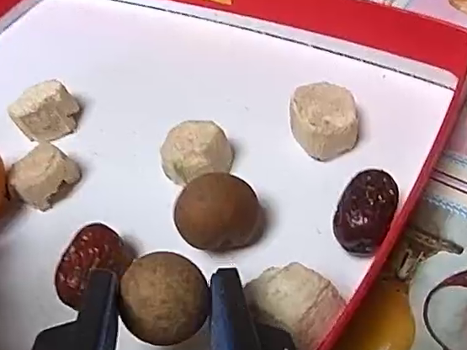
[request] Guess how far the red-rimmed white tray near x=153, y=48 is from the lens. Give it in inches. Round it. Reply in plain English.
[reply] The red-rimmed white tray near x=153, y=48 lies at roughly 9 in from the camera.
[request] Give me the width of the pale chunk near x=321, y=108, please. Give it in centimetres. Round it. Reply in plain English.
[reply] The physical width of the pale chunk near x=321, y=108 comes out to 2 cm.
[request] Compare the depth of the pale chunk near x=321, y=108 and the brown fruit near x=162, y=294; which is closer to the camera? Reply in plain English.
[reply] Looking at the pale chunk near x=321, y=108 and the brown fruit near x=162, y=294, the camera sits closer to the brown fruit.
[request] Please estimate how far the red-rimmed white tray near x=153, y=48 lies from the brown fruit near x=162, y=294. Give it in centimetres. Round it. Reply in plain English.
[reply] The red-rimmed white tray near x=153, y=48 and the brown fruit near x=162, y=294 are 15 cm apart.
